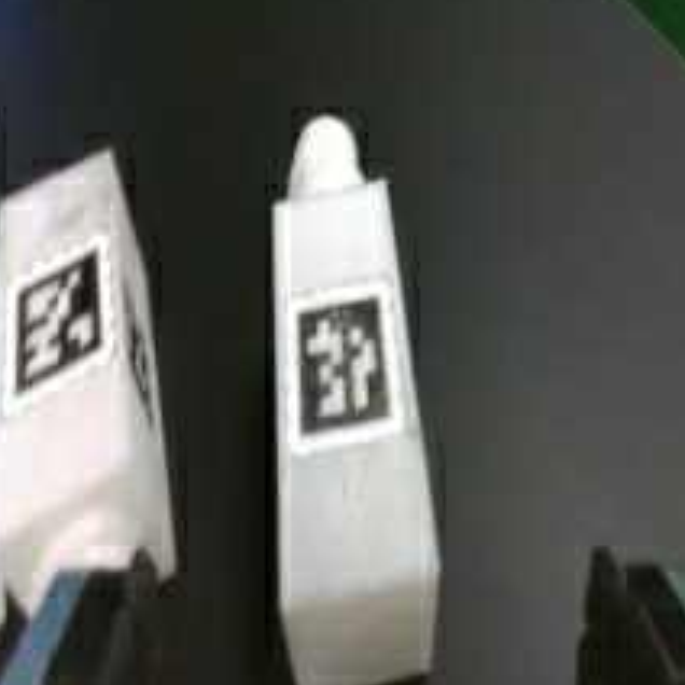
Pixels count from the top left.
[INFO] point (231,534) observed depth (millimetres): 136
[INFO] closest to lens, point (172,334) or point (479,101): point (172,334)
[INFO] camera range to point (389,573) (millimetres): 96
[INFO] point (547,647) camera distance (millimetres): 119
